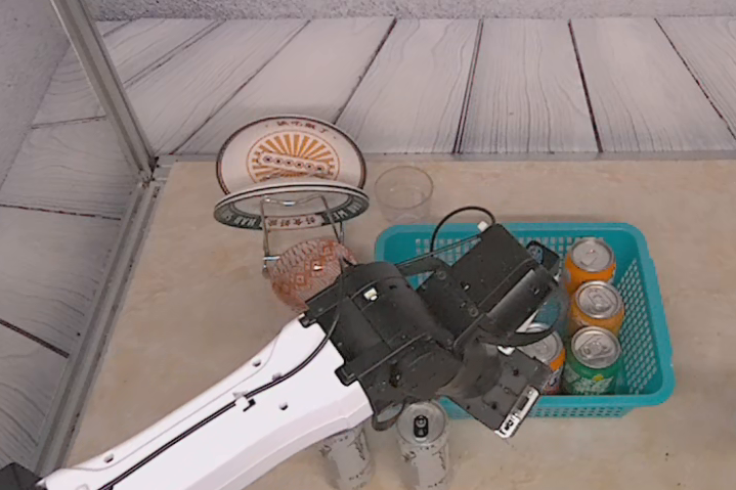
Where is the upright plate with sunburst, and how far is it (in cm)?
(274, 148), 103.1 cm
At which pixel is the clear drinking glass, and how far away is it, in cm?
(404, 191), 113.5 cm
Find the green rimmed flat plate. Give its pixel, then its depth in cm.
(288, 205), 99.7 cm
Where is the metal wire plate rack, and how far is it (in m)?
(328, 222), 1.073 m
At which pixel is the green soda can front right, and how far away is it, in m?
(595, 357), 0.875 m
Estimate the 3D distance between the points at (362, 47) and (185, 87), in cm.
28.3
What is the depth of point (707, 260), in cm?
110.5
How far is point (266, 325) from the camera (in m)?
1.033
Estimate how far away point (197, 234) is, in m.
1.138
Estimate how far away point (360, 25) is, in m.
1.085
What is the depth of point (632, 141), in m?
1.256
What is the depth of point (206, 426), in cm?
43.3
